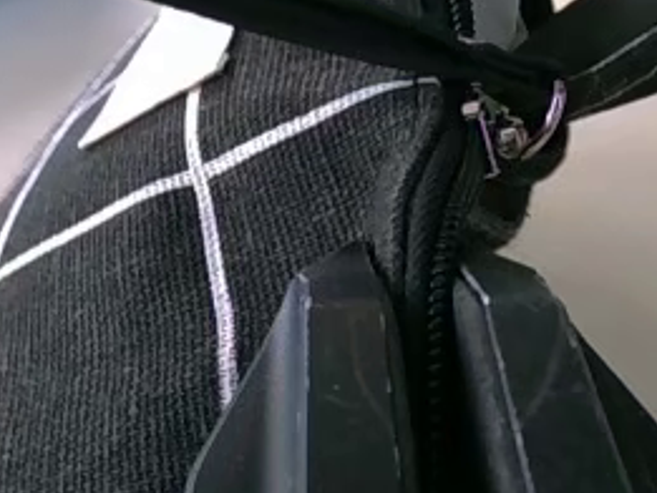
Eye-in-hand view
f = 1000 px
Which of these two is further from the camera: the surface at (x=265, y=277), the surface at (x=592, y=464)?
the surface at (x=265, y=277)
What is the Euclidean distance between the surface at (x=149, y=74) and the surface at (x=449, y=8) (meters)?
approx. 0.048 metres
Give me the depth of the surface at (x=449, y=8). In meters, please.
approx. 0.124 metres
does the surface at (x=149, y=74) sit further than 0.31 metres away from the lens
no
Would you say the surface at (x=378, y=28) lies more than 0.27 metres from where the camera is?
no
I need to know which is nearer the camera, the surface at (x=192, y=114) or the surface at (x=371, y=56).
the surface at (x=371, y=56)
